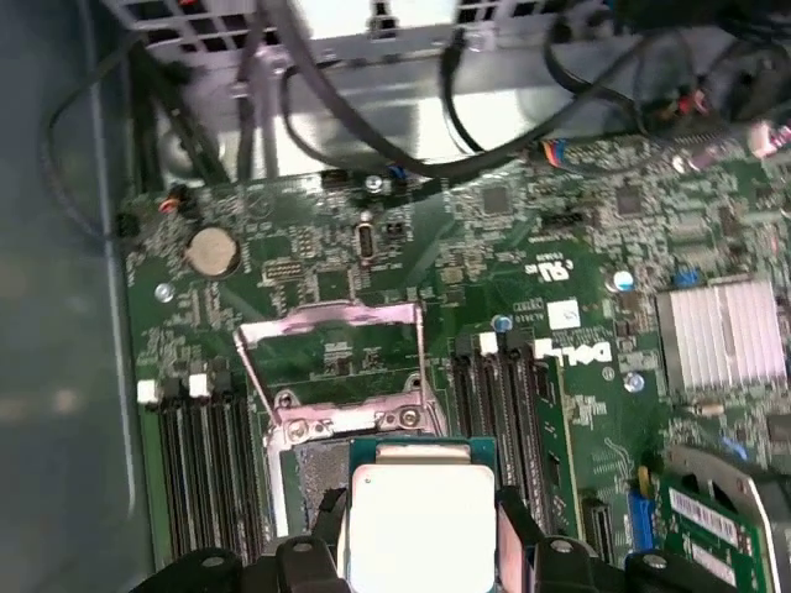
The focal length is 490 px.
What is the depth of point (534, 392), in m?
0.202
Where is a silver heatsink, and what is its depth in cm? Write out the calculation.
Position in the image: (721, 330)
Endpoints: (663, 344), (778, 329)
Apparent span = √((778 − 663)² + (344 − 329)²) = 116 px
Actual span ≈ 4.9 cm
Distance from the camera = focal length × actual span ÷ apparent span = 490 × 4.9 ÷ 116 = 20.7 cm
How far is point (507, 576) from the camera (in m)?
0.126
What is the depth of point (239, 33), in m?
0.210
